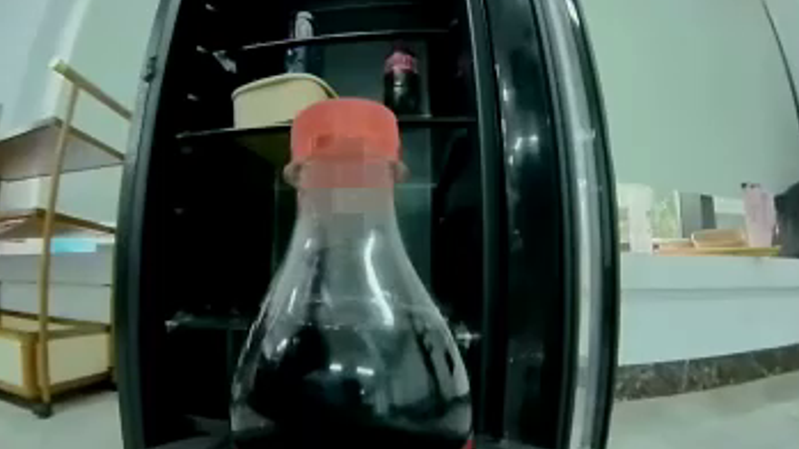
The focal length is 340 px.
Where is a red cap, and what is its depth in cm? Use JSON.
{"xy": [339, 129], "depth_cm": 7.2}
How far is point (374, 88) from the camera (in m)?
0.615
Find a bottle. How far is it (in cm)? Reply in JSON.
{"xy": [349, 397], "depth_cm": 6.0}
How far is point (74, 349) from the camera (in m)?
0.699
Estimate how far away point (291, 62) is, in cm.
56.6
